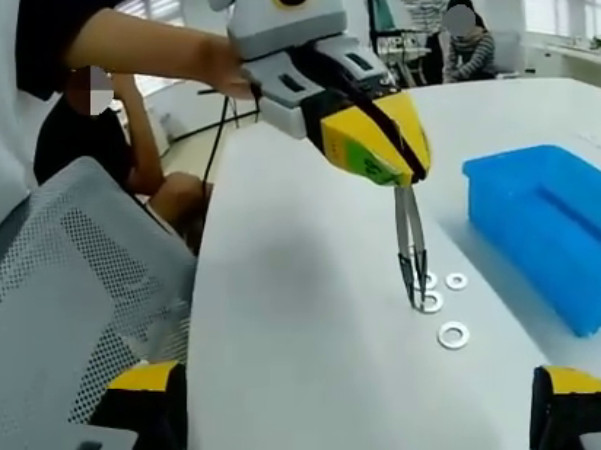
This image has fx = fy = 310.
pixel (x=263, y=165) further from lens than pixel (x=276, y=131)
Yes or no?
No.

In the actual world, pixel (x=114, y=345) is how far from pixel (x=273, y=425) (centimeters)?
I get 14.1 centimeters.

Along the viewing direction, how far away is pixel (x=512, y=133) (centimeters)?
Close to 37.8 centimeters.

So how far away from us is pixel (x=407, y=128) in this picture (centimeters)?
Close to 13.2 centimeters.

Guess how far pixel (x=273, y=425) is from the lens. (in centimeters)
It's roughly 14.6 centimeters from the lens.

What's the camera depth reading for pixel (x=114, y=345) (centimeters)?
Somewhere near 19.7 centimeters.

Tell me the distance from the camera to pixel (x=266, y=335). (in centimeters)
It's about 20.2 centimeters away.

